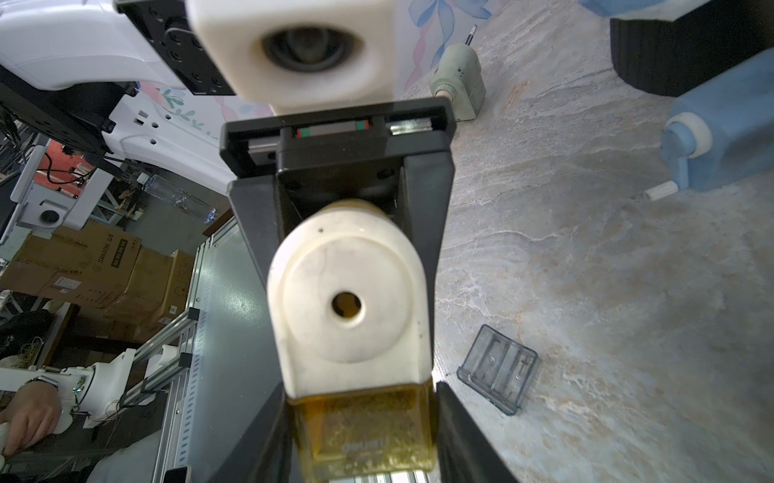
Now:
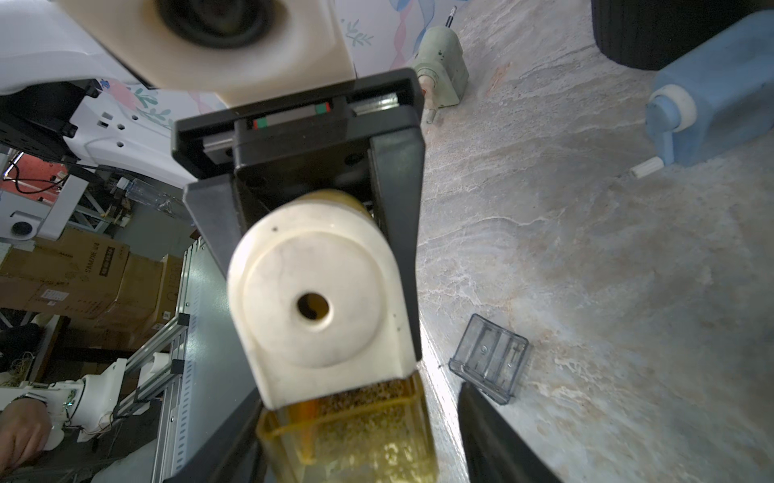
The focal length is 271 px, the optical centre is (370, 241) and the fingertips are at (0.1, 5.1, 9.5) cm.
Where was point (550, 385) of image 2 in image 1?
[558, 400]
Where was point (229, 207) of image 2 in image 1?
[270, 205]
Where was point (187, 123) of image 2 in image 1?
[236, 125]
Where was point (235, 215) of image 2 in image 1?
[274, 213]
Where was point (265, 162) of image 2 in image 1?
[305, 168]
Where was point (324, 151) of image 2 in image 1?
[361, 164]
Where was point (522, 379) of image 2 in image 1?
[530, 392]
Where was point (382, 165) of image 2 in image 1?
[413, 182]
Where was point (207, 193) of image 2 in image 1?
[250, 191]
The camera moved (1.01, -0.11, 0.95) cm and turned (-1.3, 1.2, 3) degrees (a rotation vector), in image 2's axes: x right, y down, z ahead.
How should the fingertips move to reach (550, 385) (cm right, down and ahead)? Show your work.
Same point in image 1: (558, 400)
Lens distortion: small
With the camera's turn undone = (558, 400) rotated by (1.3, -1.2, -3) degrees = (555, 380)
Disparity in x = 555 - 550 = 5 px, too small to triangulate
Estimated depth ~ 24.4 cm
Right of the camera ~ 16.3 cm
Down from the camera ~ 12.2 cm
From the fingertips = (right, down, depth) - fingertips = (16.3, 12.2, 24.4) - (0.1, 5.1, 9.5) = (16.2, 7.1, 14.9) cm
Between the fingers? no
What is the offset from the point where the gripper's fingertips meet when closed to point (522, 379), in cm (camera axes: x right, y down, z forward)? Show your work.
Same point in image 1: (530, 392)
Lens distortion: small
With the camera's turn undone = (530, 392) rotated by (1.3, -1.2, -3) degrees = (528, 374)
Disparity in x = 528 - 522 = 6 px, too small to triangulate
Estimated depth ~ 25.8 cm
Right of the camera ~ 14.6 cm
Down from the camera ~ 12.3 cm
From the fingertips = (right, down, depth) - fingertips = (14.6, 12.3, 25.8) - (0.1, 5.1, 9.5) = (14.5, 7.2, 16.3) cm
Between the fingers? no
